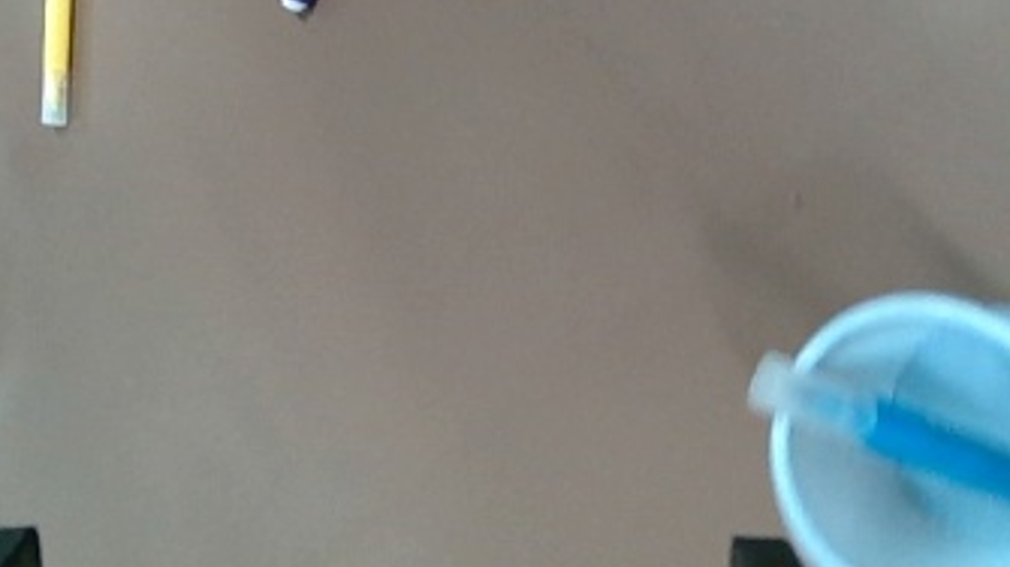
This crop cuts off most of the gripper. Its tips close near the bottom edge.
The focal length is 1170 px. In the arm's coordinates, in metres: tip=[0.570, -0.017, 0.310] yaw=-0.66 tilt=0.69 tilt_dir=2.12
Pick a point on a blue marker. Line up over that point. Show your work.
Blue marker: at (963, 447)
Spot straight below the gripper: (970, 379)
Error right in the image ≈ 0.010 m
Error up in the image ≈ -0.015 m
Image right, in the arm's axes = (cos(yaw), sin(yaw)) = (cos(-0.66), sin(-0.66)) = (0.790, -0.613)
Image up, in the arm's axes = (-sin(yaw), cos(yaw)) = (0.613, 0.790)
Move = error right × image right + error up × image up = 0.010 × (0.790, -0.613) + (-0.015) × (0.613, 0.790) = (-0.001, -0.018) m
Goal = tip + move = (0.570, -0.017) + (-0.001, -0.018) = (0.569, -0.035) m
Length of the move = √((-0.001)² + (-0.018)²) = 0.018 m
Lined up to begin with (within 0.02 m)? 0.018 < 0.02, so yes
